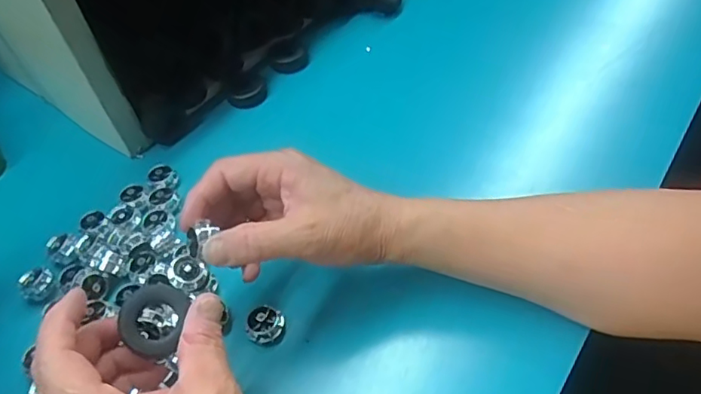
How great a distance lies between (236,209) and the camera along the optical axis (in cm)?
36.6

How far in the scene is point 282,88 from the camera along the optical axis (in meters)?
0.577

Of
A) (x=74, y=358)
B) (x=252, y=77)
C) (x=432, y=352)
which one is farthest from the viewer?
(x=252, y=77)

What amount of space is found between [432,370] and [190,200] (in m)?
0.179

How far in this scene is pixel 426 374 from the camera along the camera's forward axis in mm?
346

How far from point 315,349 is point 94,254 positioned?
0.183 metres

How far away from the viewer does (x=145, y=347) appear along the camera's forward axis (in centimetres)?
28.9

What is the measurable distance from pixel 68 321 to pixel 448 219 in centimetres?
20.8

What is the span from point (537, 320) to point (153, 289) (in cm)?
22.8

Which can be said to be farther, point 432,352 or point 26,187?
point 26,187

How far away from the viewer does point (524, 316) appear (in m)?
0.354

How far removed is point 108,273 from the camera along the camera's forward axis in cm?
40.2

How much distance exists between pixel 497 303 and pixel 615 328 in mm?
68

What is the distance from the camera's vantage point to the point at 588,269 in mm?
324

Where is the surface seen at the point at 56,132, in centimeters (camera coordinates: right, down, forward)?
(-29.4, -6.5, 56.1)

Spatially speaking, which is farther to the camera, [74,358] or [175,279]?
[175,279]

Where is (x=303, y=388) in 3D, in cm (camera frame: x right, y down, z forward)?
(-2.9, 11.7, 34.5)

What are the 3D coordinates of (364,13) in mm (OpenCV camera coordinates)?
(15, -195, 604)

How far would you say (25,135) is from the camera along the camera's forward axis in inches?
22.65

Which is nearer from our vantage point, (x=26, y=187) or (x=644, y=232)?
(x=644, y=232)

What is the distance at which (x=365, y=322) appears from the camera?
14.35 inches

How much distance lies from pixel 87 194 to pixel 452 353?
14.84 inches

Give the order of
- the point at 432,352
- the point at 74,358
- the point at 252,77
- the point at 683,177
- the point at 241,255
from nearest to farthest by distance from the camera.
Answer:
the point at 74,358, the point at 241,255, the point at 432,352, the point at 252,77, the point at 683,177
